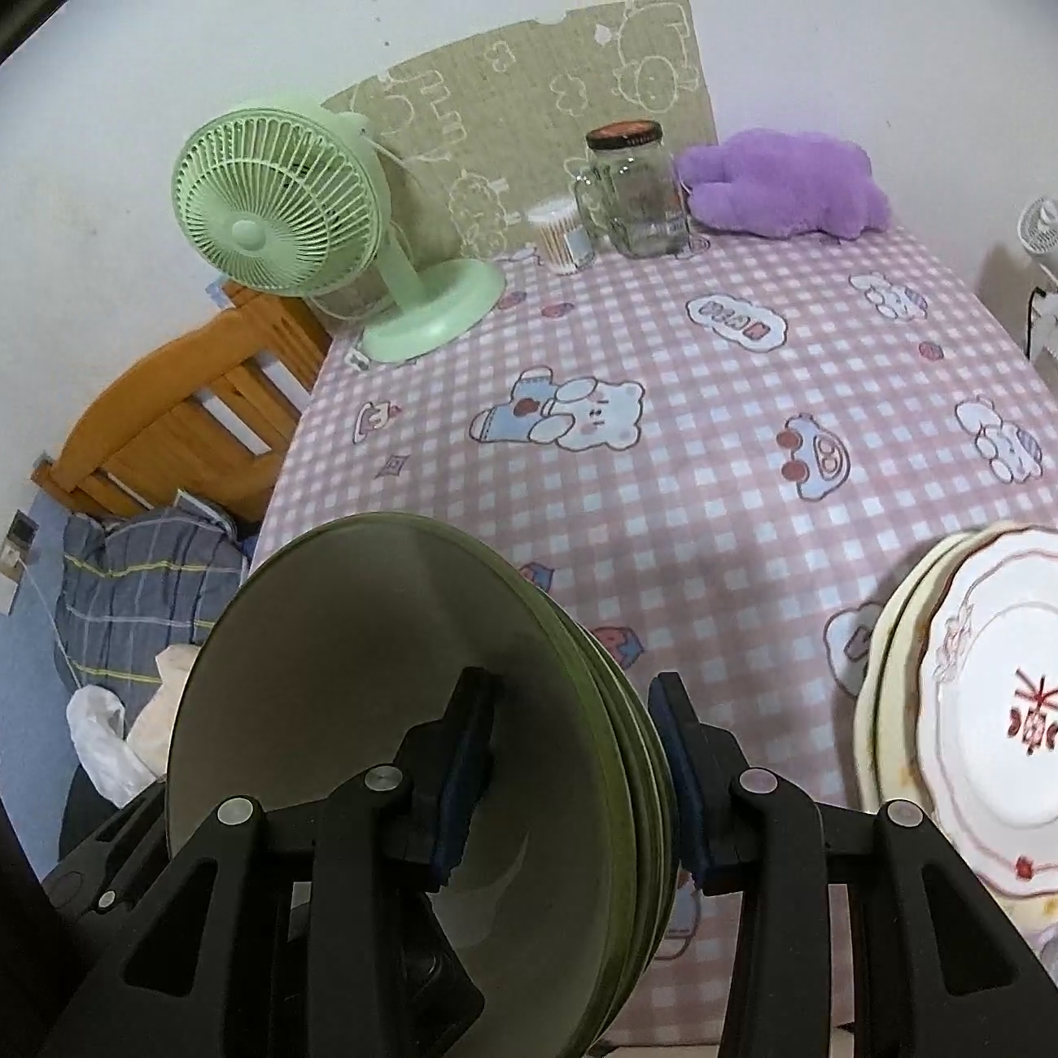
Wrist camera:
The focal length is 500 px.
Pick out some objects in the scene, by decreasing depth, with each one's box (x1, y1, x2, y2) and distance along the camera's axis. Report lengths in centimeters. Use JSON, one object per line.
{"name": "cotton swab container", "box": [526, 196, 594, 274], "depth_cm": 42.8}
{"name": "glass jar", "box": [574, 120, 689, 258], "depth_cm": 37.5}
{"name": "purple plush toy", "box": [676, 129, 891, 239], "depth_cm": 36.7}
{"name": "green fan", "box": [173, 100, 505, 363], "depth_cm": 25.4}

